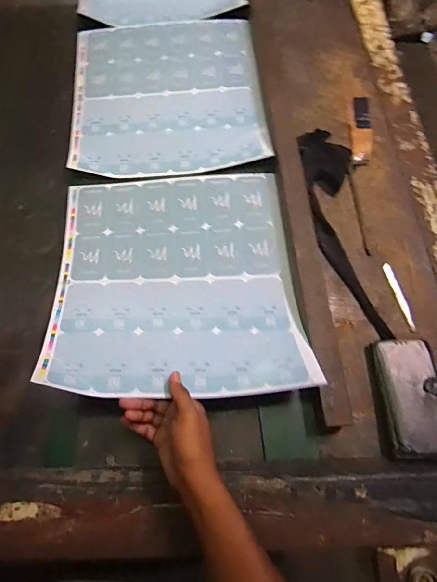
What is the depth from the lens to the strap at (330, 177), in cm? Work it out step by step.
Edge pixels: (328, 131), (378, 336)
Real size across the line of sight ≈ 33.6 cm
Size in the image = √((378 - 328)² + (336 - 131)²) = 211 px
Focal length ≈ 380 px
Depth = focal length × real size / size in the image = 380 × 33.6 / 211 = 60.5 cm
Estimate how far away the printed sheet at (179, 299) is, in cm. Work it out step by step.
Edge pixels: (31, 373), (324, 375)
Real size across the line of sight ≈ 44.3 cm
Size in the image = √((324 - 31)² + (375 - 373)²) = 293 px
Depth = focal length × real size / size in the image = 380 × 44.3 / 293 = 57.5 cm
